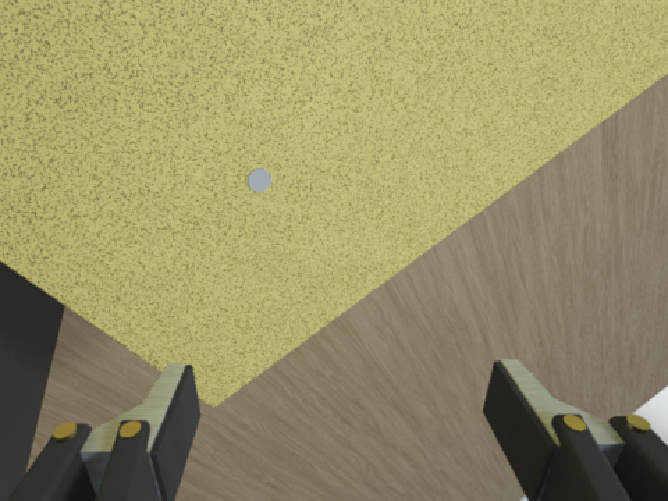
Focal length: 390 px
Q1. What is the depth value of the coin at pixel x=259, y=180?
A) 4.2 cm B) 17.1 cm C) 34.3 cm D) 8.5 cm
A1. C) 34.3 cm

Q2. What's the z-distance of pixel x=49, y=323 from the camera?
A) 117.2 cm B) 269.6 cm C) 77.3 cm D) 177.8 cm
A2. C) 77.3 cm

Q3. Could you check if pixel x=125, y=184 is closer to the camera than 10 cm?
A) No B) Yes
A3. A) No

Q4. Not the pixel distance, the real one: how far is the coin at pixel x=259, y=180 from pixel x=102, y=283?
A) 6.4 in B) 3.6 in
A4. A) 6.4 in

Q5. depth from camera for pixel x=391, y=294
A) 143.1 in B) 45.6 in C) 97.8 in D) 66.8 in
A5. D) 66.8 in

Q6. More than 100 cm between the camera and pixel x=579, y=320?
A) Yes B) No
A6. A) Yes

